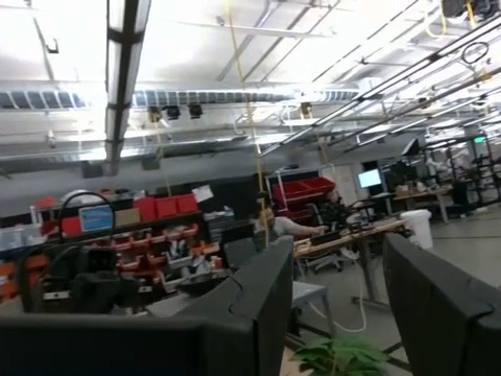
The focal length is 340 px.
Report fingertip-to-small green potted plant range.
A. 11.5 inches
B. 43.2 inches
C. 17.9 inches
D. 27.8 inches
A. 11.5 inches
